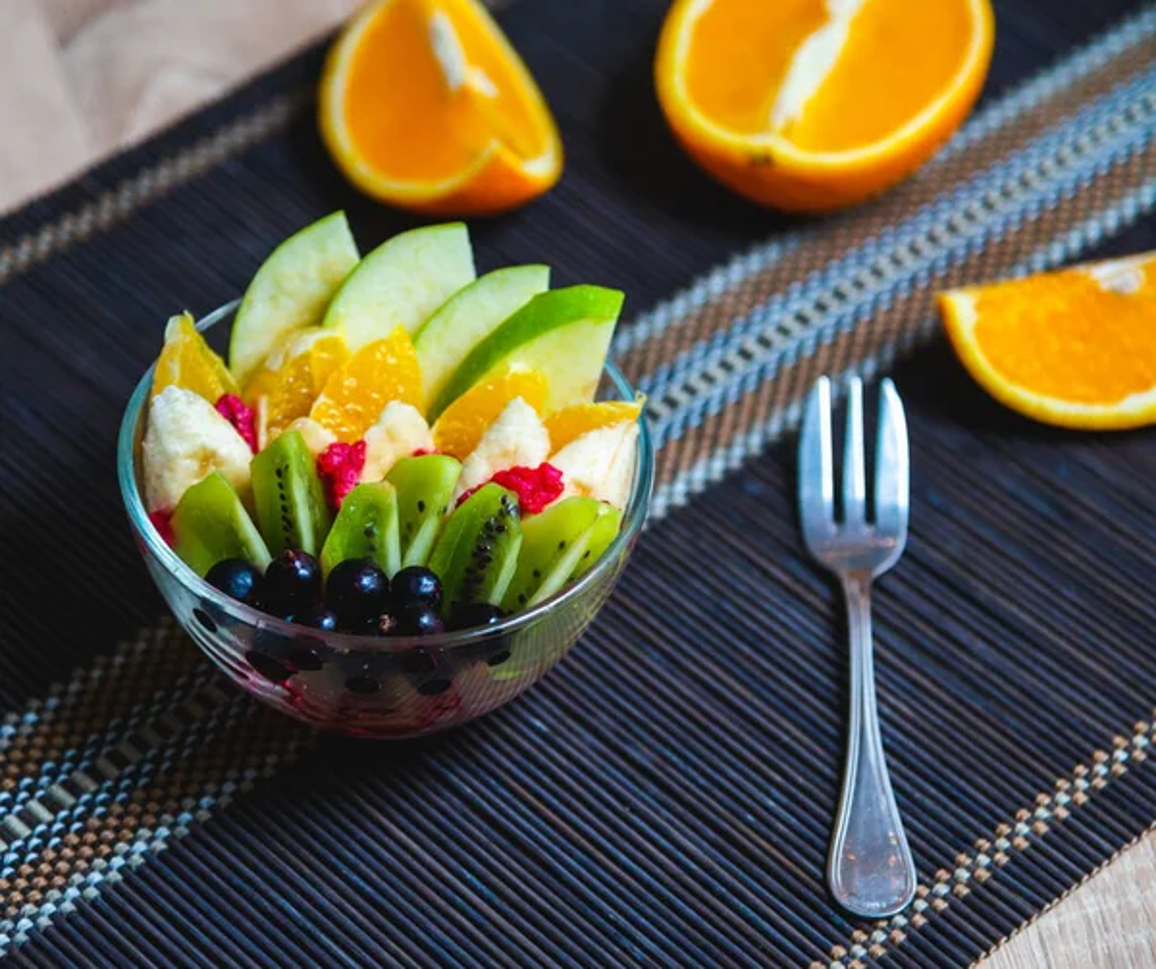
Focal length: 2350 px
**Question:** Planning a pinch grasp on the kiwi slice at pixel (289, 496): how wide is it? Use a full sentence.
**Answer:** Edge to edge, the kiwi slice at pixel (289, 496) spans 13mm.

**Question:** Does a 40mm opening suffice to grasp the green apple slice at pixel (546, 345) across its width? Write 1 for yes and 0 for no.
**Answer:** 1

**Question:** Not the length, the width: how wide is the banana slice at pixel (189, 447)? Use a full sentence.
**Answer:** The breadth of the banana slice at pixel (189, 447) is about 21mm.

